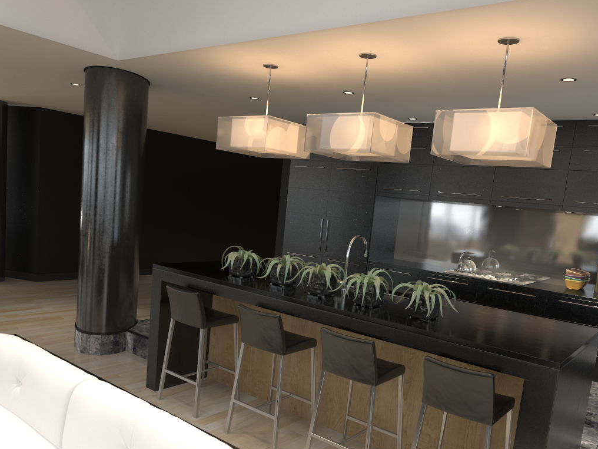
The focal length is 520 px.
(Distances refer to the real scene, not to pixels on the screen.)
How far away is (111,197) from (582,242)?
16.3 feet

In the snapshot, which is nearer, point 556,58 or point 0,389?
point 0,389

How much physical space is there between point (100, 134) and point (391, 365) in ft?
11.3

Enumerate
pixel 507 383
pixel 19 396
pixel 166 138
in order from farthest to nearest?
pixel 166 138 → pixel 507 383 → pixel 19 396

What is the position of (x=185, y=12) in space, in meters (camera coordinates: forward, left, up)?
(4.08, 0.85, 1.59)

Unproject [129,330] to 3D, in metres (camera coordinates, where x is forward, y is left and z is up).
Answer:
(5.22, 1.73, -1.08)

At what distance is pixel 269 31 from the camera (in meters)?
3.56

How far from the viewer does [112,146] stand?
4975mm

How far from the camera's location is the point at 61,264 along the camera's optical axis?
8658 mm

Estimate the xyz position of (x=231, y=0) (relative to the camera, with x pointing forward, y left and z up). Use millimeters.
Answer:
(3782, 473, 1545)

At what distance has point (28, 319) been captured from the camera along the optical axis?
611 cm

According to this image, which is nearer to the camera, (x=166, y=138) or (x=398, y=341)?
(x=398, y=341)

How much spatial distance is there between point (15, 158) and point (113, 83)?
4445mm

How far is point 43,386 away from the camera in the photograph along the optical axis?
240 centimetres

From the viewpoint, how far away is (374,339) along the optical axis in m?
3.64

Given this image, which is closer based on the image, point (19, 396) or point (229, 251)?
point (19, 396)

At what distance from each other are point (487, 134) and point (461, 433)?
6.09 ft

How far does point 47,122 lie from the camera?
8329mm

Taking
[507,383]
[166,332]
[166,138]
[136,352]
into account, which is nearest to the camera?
[507,383]

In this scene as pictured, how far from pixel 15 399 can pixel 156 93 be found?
13.8 feet

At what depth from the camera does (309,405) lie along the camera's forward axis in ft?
13.0

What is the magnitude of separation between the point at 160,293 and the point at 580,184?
4.11 m

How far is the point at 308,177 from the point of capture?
7.21m
